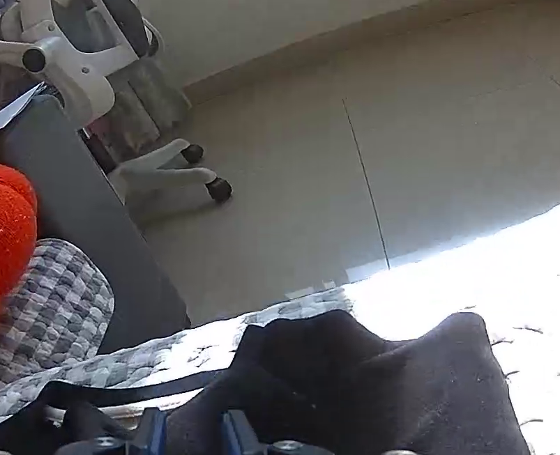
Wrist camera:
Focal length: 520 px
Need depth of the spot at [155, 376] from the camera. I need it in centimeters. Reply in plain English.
From the viewpoint of this photo, the spot at [155, 376] is 31 cm away.
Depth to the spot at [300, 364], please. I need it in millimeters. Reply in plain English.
Along the camera's viewing axis, the spot at [300, 364] is 242 mm out.
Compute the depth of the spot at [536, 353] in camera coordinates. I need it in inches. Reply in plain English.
The spot at [536, 353] lies at roughly 9 in from the camera.
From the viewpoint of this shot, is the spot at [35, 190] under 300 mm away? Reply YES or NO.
NO
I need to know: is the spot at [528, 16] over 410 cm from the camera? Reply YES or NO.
NO
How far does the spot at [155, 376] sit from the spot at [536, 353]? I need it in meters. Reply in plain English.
The Euclidean distance from the spot at [536, 353] to the spot at [155, 376] measures 0.22 m.
